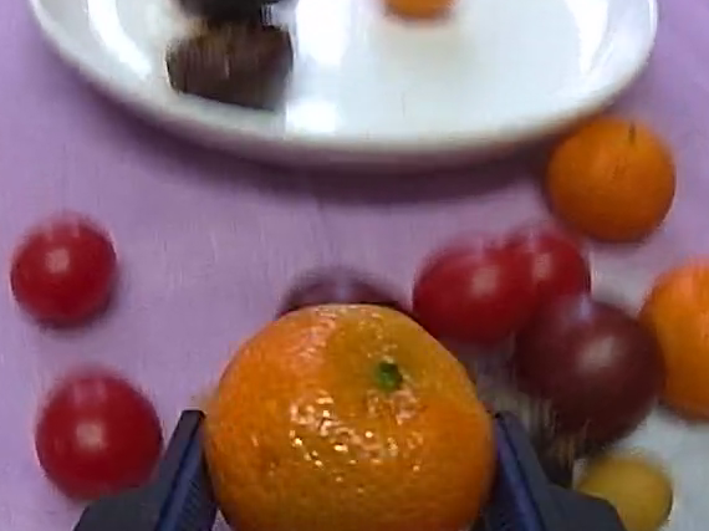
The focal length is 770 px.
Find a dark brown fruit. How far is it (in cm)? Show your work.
Position in the image: (223, 62)
Edges: (167, 65), (291, 65)
Size in the image = 291 − 167 = 124 px
Physical size ≈ 4.0 cm
Depth = focal length × physical size / size in the image = 770 × 4.0 / 124 = 24.8 cm
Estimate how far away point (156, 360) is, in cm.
20.0
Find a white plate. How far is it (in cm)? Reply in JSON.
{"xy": [547, 29], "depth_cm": 30.5}
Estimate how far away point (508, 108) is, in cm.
26.7
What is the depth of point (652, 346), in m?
0.178
